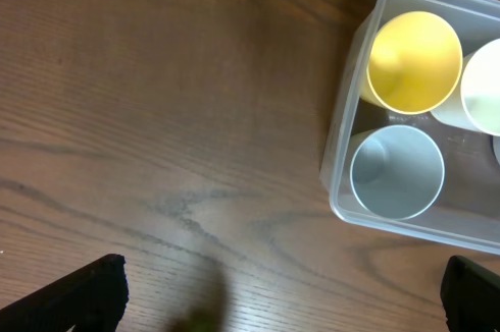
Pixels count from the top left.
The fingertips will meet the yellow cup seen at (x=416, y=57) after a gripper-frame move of 12cm right, 2cm up and 23cm forward.
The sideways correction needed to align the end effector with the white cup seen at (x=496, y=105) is 18cm right.
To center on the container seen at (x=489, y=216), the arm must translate right.
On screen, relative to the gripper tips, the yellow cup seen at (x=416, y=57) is higher.
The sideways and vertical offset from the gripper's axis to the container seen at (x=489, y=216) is 23cm right and 15cm down.
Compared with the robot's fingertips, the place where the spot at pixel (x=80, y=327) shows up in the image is lower.
